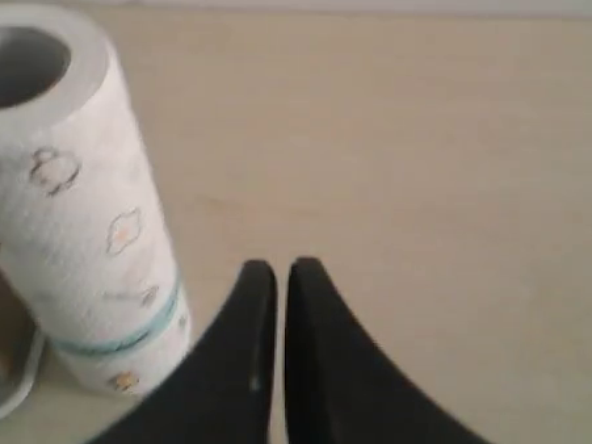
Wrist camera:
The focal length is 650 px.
How far do the fingertips need to slide left or right to match up with the paper towel roll at (9, 93), in cm?
11.6 cm to the left, approximately.
